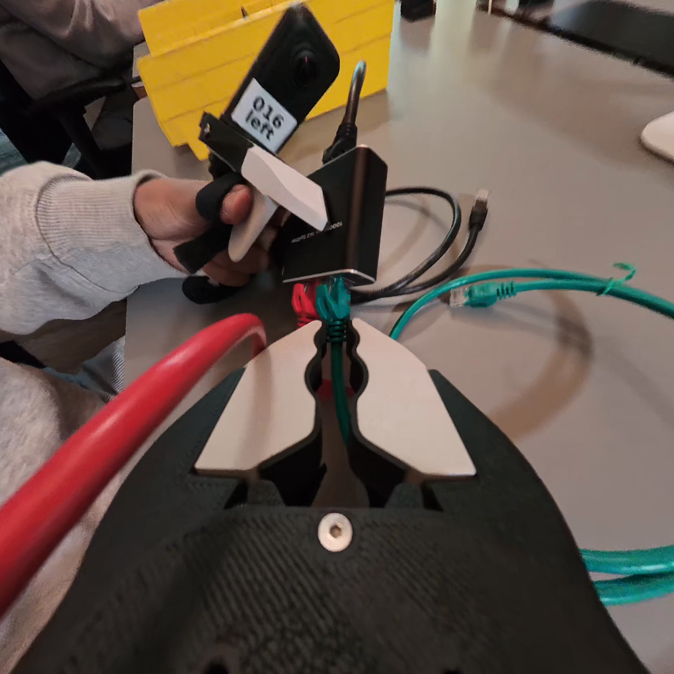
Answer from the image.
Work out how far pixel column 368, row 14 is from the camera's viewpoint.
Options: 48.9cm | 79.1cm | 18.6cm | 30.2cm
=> 30.2cm
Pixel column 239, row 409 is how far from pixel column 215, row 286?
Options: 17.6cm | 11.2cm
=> 17.6cm
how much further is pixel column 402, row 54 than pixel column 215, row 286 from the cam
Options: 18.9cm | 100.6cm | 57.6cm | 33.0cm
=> 18.9cm
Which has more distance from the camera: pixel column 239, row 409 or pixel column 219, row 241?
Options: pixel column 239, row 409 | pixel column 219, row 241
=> pixel column 219, row 241
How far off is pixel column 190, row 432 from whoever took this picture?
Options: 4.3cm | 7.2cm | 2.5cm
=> 7.2cm
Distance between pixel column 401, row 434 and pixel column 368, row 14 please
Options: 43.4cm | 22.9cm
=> 43.4cm
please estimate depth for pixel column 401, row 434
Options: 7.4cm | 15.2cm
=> 7.4cm
